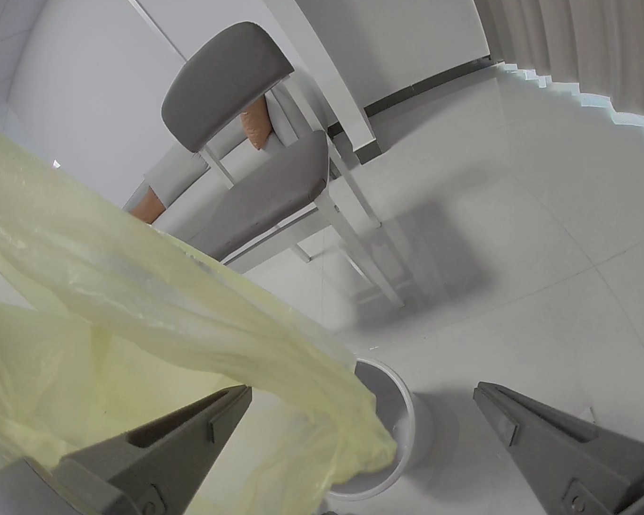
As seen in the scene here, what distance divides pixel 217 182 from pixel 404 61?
1.518 meters

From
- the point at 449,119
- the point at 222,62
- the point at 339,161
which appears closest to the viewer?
the point at 222,62

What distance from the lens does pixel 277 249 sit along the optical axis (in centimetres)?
50.1

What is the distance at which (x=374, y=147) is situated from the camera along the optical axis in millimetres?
1237

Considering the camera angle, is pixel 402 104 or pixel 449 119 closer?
pixel 449 119

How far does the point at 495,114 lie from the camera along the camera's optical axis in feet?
3.078

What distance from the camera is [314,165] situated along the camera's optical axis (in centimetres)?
44.7

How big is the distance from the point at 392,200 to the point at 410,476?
0.919m

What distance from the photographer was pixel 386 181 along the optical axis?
1.076 metres

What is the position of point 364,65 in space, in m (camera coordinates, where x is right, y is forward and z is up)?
(0.259, 1.475, 1.375)

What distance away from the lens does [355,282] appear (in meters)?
0.816

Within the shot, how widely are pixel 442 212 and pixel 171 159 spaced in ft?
6.731

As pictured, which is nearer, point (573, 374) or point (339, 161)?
point (573, 374)

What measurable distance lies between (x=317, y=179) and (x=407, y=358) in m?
0.465

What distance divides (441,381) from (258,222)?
513 mm

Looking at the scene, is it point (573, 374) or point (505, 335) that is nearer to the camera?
point (573, 374)

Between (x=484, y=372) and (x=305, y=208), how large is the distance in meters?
0.507

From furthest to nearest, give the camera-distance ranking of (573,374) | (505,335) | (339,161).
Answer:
(339,161), (505,335), (573,374)

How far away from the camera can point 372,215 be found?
2.889 ft

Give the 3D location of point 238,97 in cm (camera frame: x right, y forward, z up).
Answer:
(-23.2, 57.9, 42.2)

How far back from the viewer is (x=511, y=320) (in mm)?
447

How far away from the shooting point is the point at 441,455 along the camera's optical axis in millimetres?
375

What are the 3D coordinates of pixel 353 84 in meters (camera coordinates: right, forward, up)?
(0.197, 1.586, 1.278)
